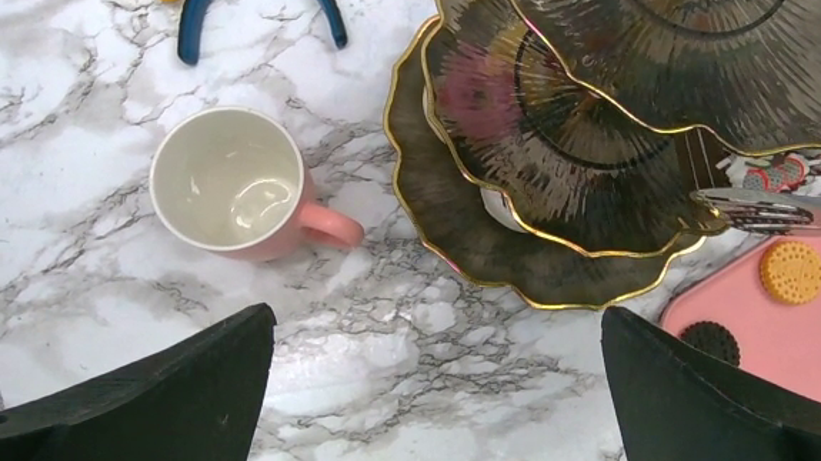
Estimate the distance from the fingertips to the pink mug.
279 mm
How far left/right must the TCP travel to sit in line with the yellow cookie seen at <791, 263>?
257 mm to the right
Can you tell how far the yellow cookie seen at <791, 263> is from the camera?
420 mm
